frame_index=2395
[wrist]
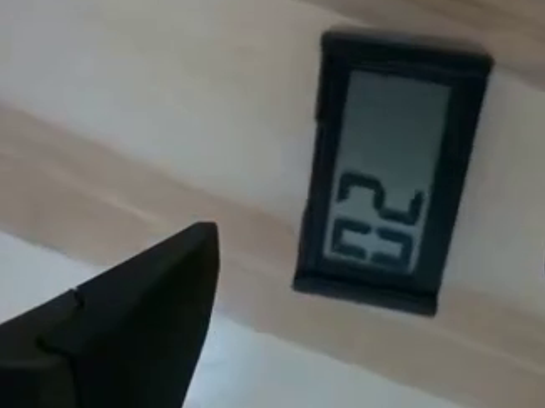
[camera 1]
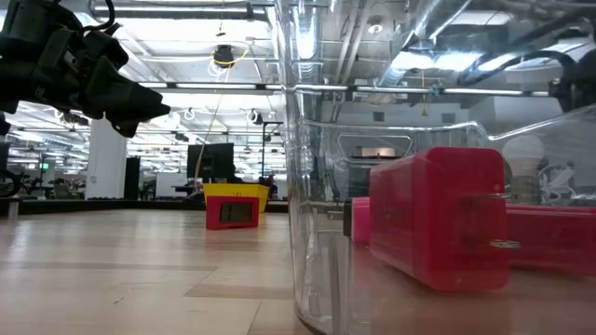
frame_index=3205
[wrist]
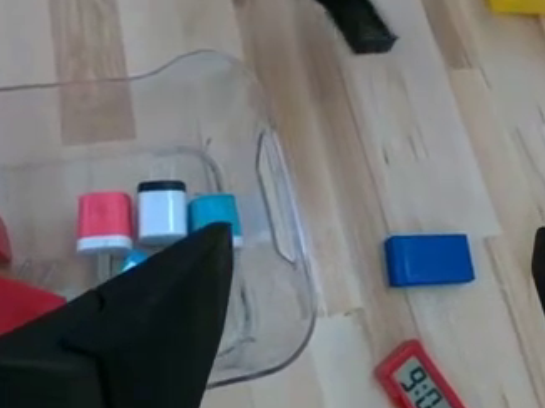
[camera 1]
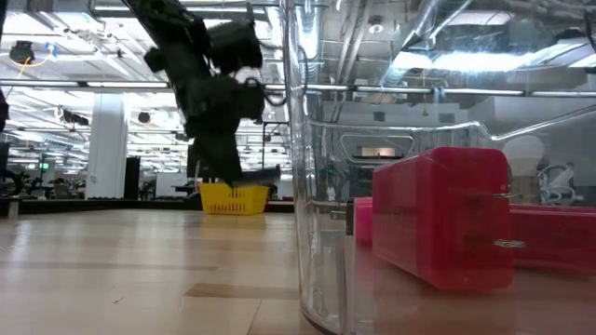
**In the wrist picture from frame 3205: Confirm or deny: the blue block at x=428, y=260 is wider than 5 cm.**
No.

